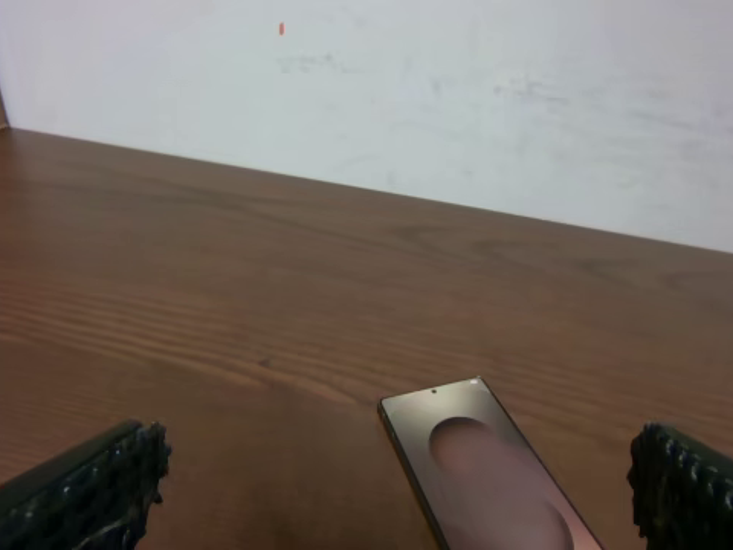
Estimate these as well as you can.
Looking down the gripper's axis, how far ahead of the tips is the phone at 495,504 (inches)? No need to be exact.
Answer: around 4 inches
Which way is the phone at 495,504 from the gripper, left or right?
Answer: right
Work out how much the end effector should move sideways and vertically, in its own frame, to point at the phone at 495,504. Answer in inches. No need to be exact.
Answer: right by 2 inches, then down by 6 inches
